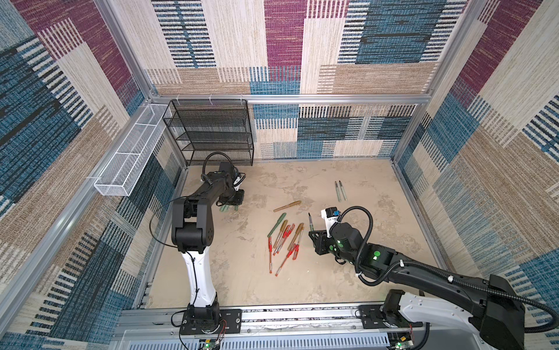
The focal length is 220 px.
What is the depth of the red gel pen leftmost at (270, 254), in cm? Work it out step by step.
Actual size ≈ 14.5 cm
Edge pixels: (270, 236), (270, 273)
Size in the image = 273 - 236 = 37 px
Distance from the camera = focal length · actual size / size in the image = 220 · 14.5 / 37 = 86.2 cm
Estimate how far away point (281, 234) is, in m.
0.945
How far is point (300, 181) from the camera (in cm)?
113.1
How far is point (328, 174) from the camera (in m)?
1.161
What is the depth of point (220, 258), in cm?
89.0
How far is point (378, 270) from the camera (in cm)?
55.5
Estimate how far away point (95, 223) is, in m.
0.677
